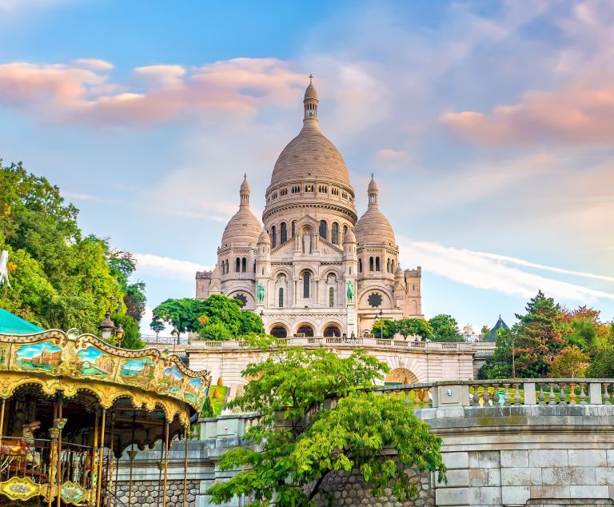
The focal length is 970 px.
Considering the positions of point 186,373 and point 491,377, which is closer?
point 186,373

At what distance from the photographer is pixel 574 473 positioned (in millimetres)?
21266

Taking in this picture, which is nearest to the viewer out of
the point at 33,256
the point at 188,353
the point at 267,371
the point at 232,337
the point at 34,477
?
the point at 34,477

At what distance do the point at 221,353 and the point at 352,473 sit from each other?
4067 centimetres

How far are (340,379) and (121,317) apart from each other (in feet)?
120

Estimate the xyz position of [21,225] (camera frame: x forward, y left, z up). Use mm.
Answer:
(51312, 15052, 1495)

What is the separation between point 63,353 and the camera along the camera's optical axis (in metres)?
18.4

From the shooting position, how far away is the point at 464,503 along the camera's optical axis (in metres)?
21.3

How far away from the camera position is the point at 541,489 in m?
21.2

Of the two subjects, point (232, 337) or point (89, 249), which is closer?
point (89, 249)

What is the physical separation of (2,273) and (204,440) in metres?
8.65

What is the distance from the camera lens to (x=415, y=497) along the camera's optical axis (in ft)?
71.4

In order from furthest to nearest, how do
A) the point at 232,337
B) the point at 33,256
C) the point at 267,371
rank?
1. the point at 232,337
2. the point at 33,256
3. the point at 267,371

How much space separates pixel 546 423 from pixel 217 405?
84.7ft

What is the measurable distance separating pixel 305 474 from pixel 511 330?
54513mm

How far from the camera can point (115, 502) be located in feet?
72.9

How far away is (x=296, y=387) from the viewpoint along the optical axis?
2302cm

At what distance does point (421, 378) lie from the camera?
6588 centimetres

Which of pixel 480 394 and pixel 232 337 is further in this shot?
pixel 232 337

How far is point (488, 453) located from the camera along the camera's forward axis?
21.6 meters

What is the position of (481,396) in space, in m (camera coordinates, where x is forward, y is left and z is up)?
(23.02, -4.13, -3.37)

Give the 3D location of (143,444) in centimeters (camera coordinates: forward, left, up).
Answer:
(2536, 426, -496)

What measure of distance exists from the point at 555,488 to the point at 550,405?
5.85 feet
